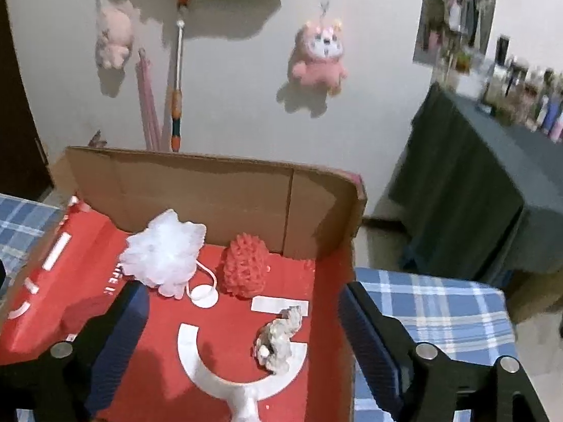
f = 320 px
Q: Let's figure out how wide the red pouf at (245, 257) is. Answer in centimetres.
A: approx. 5.0 centimetres
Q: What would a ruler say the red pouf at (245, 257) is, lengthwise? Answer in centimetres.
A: approx. 7.3 centimetres
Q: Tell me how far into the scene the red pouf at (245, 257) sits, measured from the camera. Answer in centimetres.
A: approx. 34.8 centimetres
